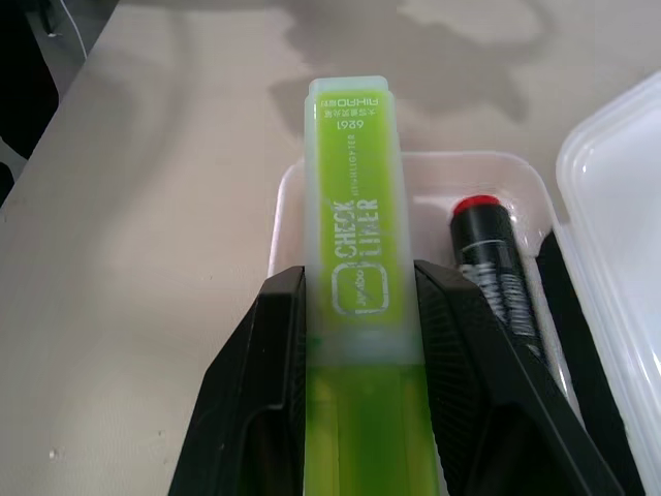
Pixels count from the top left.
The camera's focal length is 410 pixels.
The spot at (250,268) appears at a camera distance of 16.1 cm.
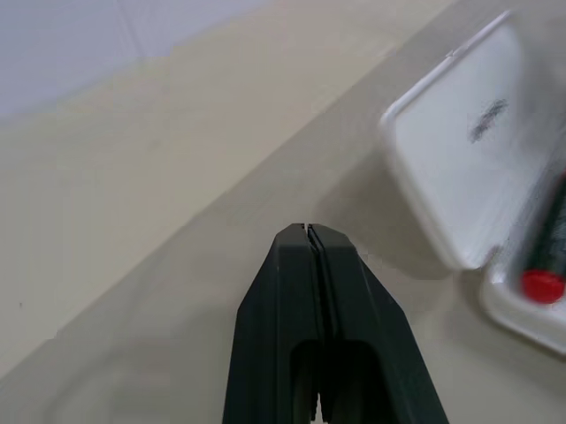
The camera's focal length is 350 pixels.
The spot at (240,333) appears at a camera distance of 6.1 cm.
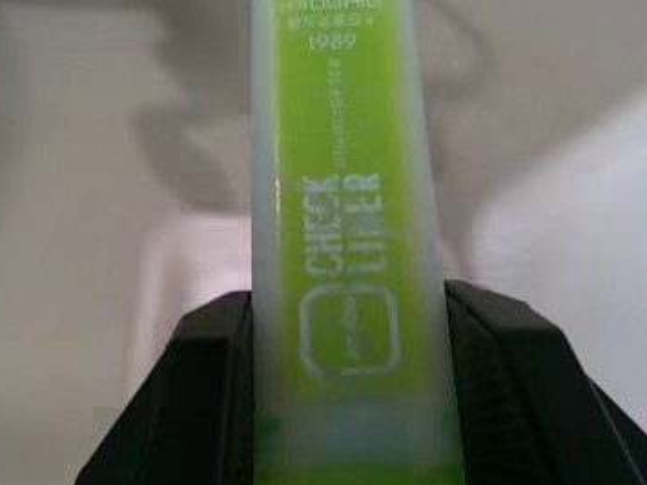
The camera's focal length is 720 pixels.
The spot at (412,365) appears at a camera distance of 8.5 cm.
